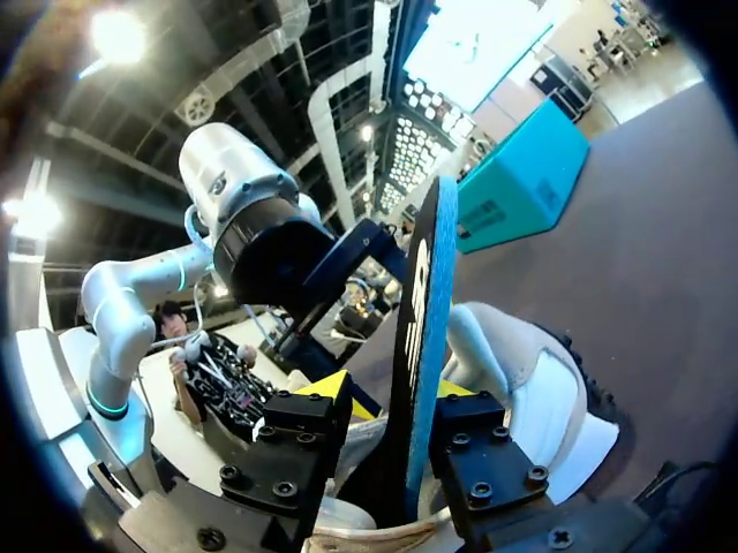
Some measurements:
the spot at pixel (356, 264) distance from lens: 17.0 centimeters
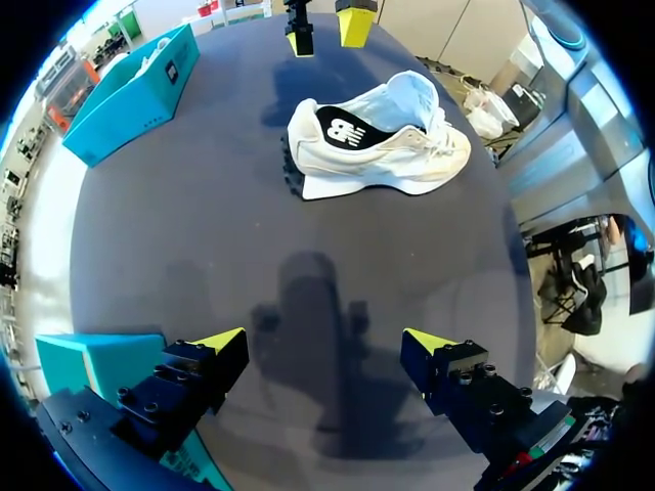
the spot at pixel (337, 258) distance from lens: 26.5 centimeters
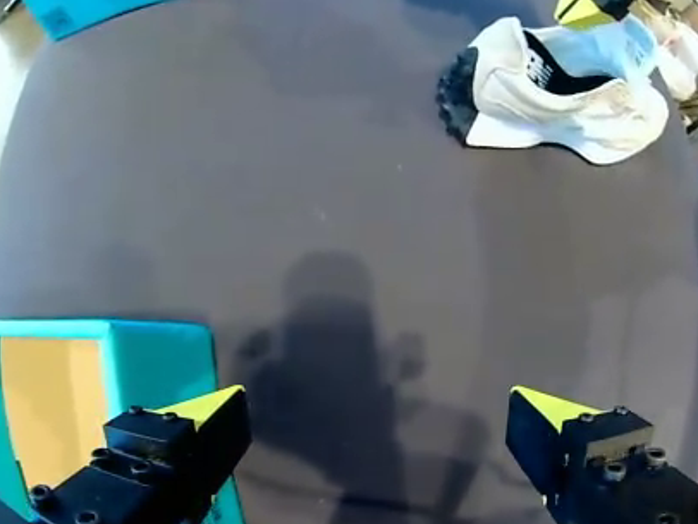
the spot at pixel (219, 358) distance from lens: 27.6 centimeters
